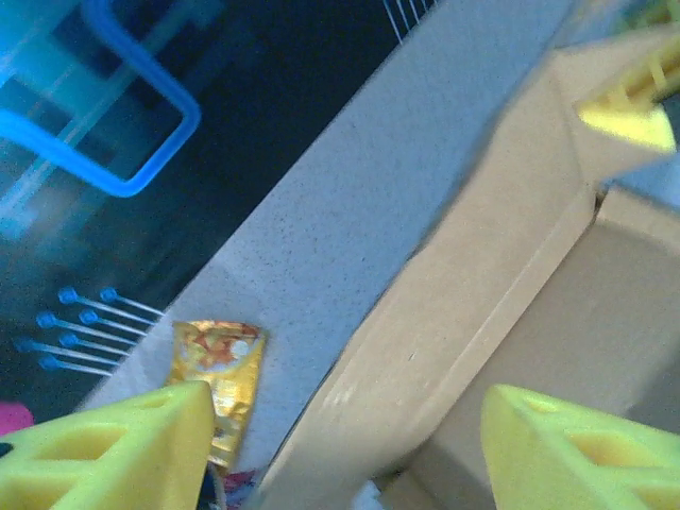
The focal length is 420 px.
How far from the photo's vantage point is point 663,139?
16.8cm

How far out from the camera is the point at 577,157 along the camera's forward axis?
237 millimetres

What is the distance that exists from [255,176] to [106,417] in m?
0.491

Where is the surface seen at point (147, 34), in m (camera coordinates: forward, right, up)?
(0.377, -0.178, 0.202)

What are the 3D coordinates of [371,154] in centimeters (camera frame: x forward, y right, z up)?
(52.1, 4.0, 12.6)

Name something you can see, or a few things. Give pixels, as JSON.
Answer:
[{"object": "yellow packet", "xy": [218, 384]}]

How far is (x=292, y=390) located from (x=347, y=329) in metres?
0.088

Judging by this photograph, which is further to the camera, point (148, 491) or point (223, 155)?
point (223, 155)

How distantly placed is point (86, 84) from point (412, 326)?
1.184 feet

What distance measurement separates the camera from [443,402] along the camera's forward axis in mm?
334

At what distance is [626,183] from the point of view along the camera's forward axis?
0.384m

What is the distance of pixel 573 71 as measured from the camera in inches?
6.47

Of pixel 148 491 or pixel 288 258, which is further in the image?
pixel 288 258

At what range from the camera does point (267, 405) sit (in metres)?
0.450

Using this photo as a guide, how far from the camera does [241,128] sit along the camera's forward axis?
490mm

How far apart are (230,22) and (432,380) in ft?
1.281

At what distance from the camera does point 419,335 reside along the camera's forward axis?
230mm

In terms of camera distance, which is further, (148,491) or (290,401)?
(290,401)
